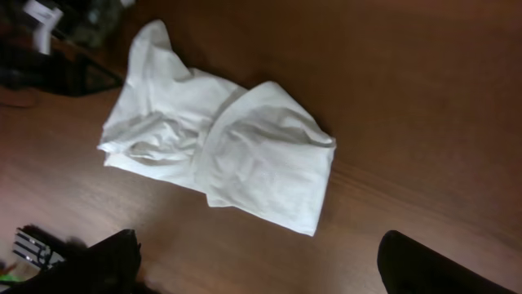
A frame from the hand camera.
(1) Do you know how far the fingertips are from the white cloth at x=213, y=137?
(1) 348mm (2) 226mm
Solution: 1
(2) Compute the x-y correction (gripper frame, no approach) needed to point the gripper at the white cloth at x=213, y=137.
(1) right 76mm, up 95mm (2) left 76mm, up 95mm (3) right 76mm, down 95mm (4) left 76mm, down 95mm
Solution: 4
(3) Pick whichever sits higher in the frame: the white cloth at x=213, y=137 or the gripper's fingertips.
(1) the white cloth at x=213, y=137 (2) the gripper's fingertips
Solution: 1
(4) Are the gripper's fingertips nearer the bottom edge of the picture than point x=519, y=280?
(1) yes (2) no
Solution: 2
